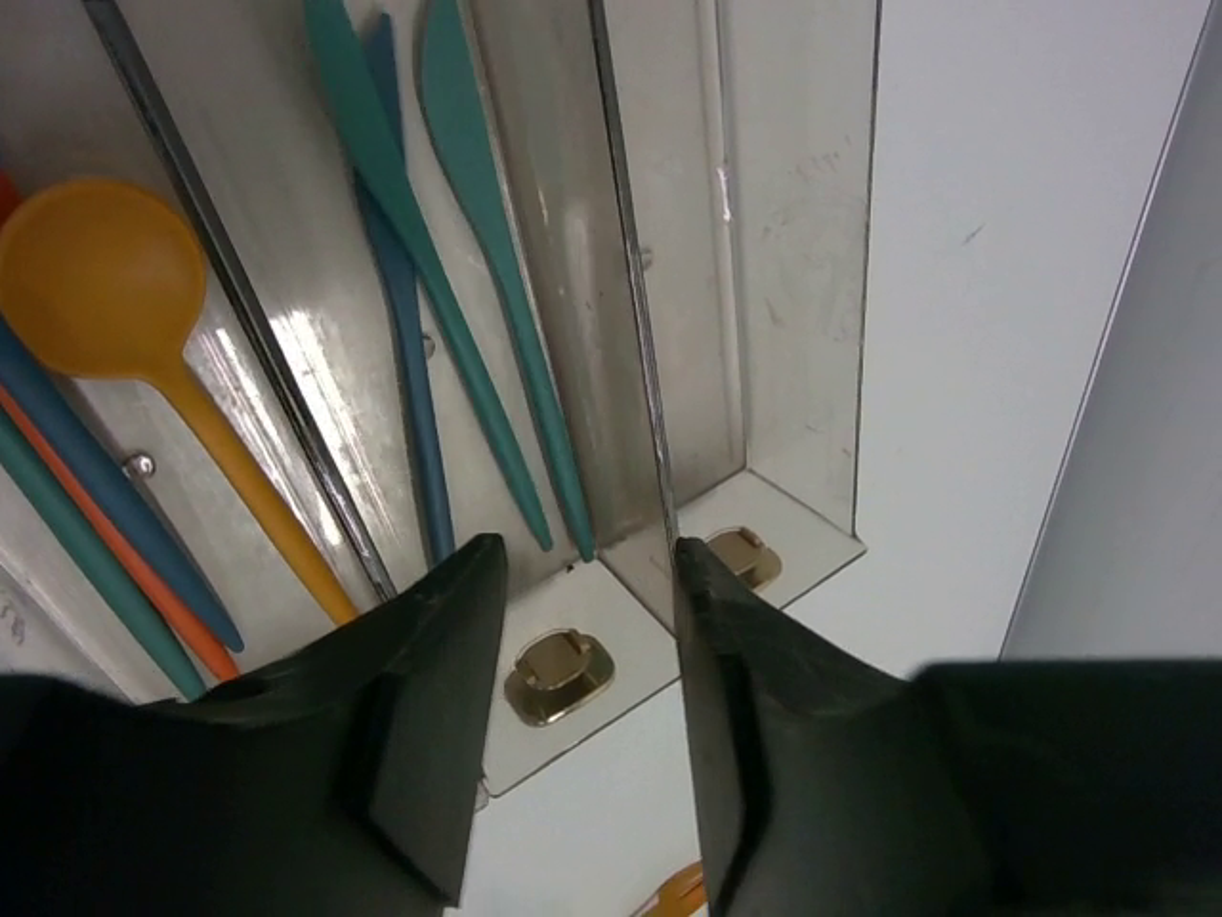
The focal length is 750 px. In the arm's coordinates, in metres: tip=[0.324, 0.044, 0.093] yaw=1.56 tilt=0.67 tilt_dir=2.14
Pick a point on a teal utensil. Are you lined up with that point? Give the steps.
Teal utensil: at (451, 106)
Going straight down, the gripper lands at: (422, 391)
Offset right in the picture ≈ 0.018 m
Offset up in the picture ≈ 0.074 m
Picture right, in the arm's axes = (cos(yaw), sin(yaw)) = (cos(1.56), sin(1.56)) = (0.011, 1.000)
Picture up, in the arm's axes = (-sin(yaw), cos(yaw)) = (-1.000, 0.011)
Move = offset right × picture right + offset up × picture up = 0.018 × (0.011, 1.000) + 0.074 × (-1.000, 0.011) = (-0.074, 0.019) m
Target = tip + move = (0.324, 0.044) + (-0.074, 0.019) = (0.250, 0.063) m
Distance to move = √((-0.074)² + 0.019²) = 0.076 m
Lined up (within 0.02 m)? 0.076 ≥ 0.02, so no
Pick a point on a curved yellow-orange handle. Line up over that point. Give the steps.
Curved yellow-orange handle: at (176, 381)
Going straight down, the gripper lands at: (422, 391)
Offset right in the picture ≈ -0.059 m
Offset up in the picture ≈ 0.020 m
Picture right, in the arm's axes = (cos(yaw), sin(yaw)) = (cos(1.56), sin(1.56)) = (0.011, 1.000)
Picture up, in the arm's axes = (-sin(yaw), cos(yaw)) = (-1.000, 0.011)
Move = offset right × picture right + offset up × picture up = -0.059 × (0.011, 1.000) + 0.020 × (-1.000, 0.011) = (-0.021, -0.059) m
Target = tip + move = (0.324, 0.044) + (-0.021, -0.059) = (0.303, -0.015) m
Distance to move = √((-0.021)² + (-0.059)²) = 0.063 m
Lined up already (within 0.02 m)? 0.063 ≥ 0.02, so no
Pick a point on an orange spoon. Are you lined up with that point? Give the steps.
Orange spoon: at (197, 639)
Going straight down, the gripper lands at: (422, 391)
Offset right in the picture ≈ -0.075 m
Offset up in the picture ≈ -0.057 m
Picture right, in the arm's axes = (cos(yaw), sin(yaw)) = (cos(1.56), sin(1.56)) = (0.011, 1.000)
Picture up, in the arm's axes = (-sin(yaw), cos(yaw)) = (-1.000, 0.011)
Move = offset right × picture right + offset up × picture up = -0.075 × (0.011, 1.000) + (-0.057) × (-1.000, 0.011) = (0.056, -0.076) m
Target = tip + move = (0.324, 0.044) + (0.056, -0.076) = (0.380, -0.032) m
Distance to move = √(0.056² + (-0.076)²) = 0.094 m
Lined up (within 0.02 m)? 0.094 ≥ 0.02, so no
